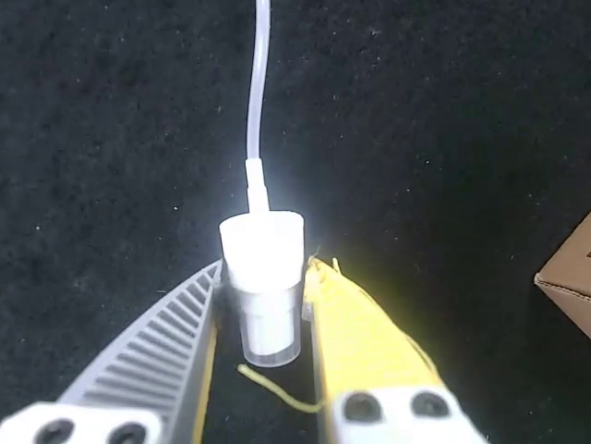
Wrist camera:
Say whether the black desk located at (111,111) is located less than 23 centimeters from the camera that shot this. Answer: Yes
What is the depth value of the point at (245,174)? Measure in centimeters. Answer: 15.0 centimeters from the camera.
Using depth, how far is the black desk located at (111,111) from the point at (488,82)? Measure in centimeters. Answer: I'd say 13.6 centimeters.
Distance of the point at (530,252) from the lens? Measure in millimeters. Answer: The point at (530,252) sits about 162 millimeters away.
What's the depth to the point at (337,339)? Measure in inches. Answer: Looks like 3.7 inches.
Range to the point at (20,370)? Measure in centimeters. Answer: It's about 14.7 centimeters away.
